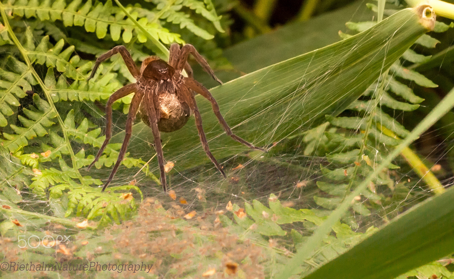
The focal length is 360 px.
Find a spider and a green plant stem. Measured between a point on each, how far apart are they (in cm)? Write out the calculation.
Spider: at (161, 100), depth ≈ 12.0 cm
Green plant stem: at (416, 164), depth ≈ 12.4 cm
Difference in the image plane ≈ 8.9 cm
Depth difference = 12.4 - 12.0 = 0.4 cm
Straight-line distance = √(difference in the image plane² + depth difference²) = √(8.9² + 0.4²) = 8.9 cm
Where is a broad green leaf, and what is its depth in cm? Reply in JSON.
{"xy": [288, 93], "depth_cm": 11.8}
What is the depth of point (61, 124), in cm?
12.0
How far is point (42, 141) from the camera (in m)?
0.120
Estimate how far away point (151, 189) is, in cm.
11.9
